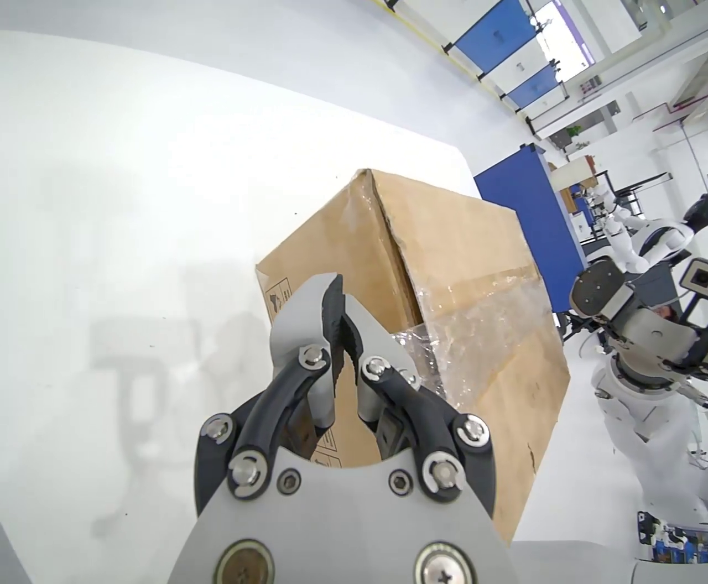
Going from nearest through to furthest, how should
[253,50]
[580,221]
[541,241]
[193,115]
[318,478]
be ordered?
[318,478] → [193,115] → [541,241] → [253,50] → [580,221]

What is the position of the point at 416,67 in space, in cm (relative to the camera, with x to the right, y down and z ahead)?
(78.0, -249.9, 273.0)

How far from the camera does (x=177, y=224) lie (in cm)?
22.6

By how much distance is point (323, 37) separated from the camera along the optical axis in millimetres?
1719

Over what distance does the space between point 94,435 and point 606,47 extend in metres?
7.758

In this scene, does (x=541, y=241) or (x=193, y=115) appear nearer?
(x=193, y=115)

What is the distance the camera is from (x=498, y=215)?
0.972 ft

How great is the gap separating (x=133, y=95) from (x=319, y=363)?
310mm

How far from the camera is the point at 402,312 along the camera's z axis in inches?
5.76

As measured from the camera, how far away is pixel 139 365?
18.5cm

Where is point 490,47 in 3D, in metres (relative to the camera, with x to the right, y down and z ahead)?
(2.400, -4.118, 4.015)

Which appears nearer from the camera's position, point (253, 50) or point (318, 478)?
point (318, 478)

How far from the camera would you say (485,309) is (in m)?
0.206

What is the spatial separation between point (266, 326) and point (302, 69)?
184.6 centimetres

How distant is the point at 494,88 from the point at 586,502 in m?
6.669

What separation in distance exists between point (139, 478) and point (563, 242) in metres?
1.216

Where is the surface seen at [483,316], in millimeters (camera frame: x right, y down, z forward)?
(106, 14, 201)

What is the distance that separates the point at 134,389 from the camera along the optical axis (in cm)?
17.9

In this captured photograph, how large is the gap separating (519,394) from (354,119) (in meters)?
0.479

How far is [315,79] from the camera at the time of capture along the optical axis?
1.534 meters

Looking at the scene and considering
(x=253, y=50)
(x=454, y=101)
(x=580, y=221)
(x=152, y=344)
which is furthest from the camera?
(x=454, y=101)

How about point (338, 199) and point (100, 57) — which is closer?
point (338, 199)

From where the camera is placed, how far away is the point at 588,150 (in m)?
5.424
